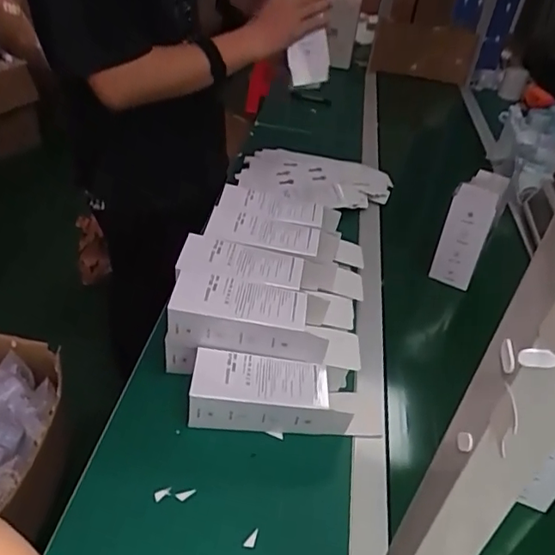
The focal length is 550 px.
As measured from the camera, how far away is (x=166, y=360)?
701 millimetres

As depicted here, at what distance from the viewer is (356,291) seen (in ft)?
2.738

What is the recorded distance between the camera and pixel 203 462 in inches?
24.99

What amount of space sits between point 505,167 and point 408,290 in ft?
1.487

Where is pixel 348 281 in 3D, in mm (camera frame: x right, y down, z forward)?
(112, 6, 864)

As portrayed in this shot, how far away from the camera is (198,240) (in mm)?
740

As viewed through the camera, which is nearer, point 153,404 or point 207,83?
point 153,404

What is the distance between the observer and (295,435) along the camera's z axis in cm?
67.6

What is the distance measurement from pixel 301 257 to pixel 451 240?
32.5cm

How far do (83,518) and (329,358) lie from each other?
32.4 centimetres

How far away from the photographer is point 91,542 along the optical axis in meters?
0.542

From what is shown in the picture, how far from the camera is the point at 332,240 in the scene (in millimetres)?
820

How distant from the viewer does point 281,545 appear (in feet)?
1.848

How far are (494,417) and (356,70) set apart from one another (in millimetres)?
1782

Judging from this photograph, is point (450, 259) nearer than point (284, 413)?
No

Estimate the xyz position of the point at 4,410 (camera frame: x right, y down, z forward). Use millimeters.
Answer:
(-535, 261, 1073)

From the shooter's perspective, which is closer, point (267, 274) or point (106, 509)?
point (106, 509)

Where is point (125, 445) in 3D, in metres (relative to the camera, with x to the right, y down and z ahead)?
(-0.179, 0.197, 0.641)

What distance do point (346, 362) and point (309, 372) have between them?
0.051 m

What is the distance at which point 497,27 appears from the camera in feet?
5.928

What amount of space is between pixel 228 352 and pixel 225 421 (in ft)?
0.268

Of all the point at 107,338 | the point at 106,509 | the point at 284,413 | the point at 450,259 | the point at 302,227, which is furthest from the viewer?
the point at 107,338

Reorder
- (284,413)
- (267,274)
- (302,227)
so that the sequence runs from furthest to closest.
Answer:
1. (302,227)
2. (267,274)
3. (284,413)
